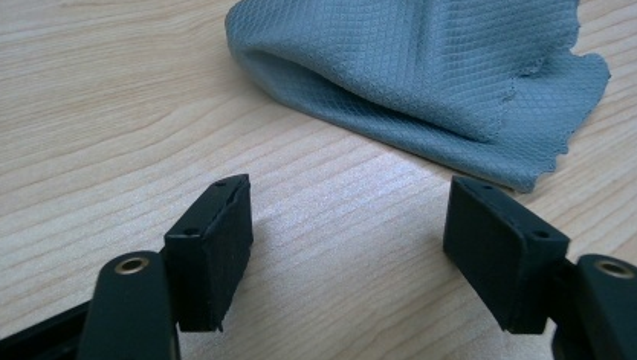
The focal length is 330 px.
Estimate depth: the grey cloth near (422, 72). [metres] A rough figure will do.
0.12 m
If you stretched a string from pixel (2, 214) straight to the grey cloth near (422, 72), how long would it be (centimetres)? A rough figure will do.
15 cm
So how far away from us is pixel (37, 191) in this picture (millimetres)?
114 mm
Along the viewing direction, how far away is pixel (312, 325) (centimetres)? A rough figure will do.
9 cm
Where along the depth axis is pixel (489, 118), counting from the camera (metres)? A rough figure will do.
0.12 m
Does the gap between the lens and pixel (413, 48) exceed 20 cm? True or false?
false
